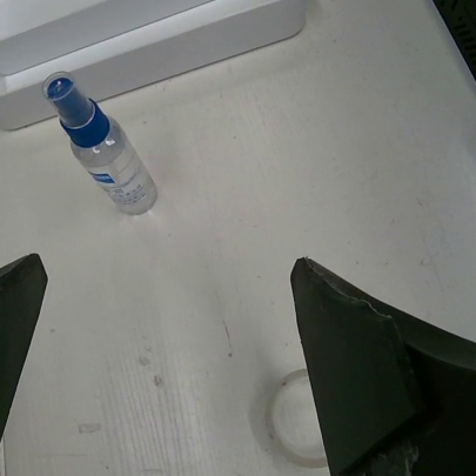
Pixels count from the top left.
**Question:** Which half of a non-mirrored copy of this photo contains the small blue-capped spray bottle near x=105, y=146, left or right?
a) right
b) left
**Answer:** b

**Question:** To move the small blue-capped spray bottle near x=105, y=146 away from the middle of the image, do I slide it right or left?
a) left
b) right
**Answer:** a

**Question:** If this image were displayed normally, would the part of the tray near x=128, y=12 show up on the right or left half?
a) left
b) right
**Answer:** a

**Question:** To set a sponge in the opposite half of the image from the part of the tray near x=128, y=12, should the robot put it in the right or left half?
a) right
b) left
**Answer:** a

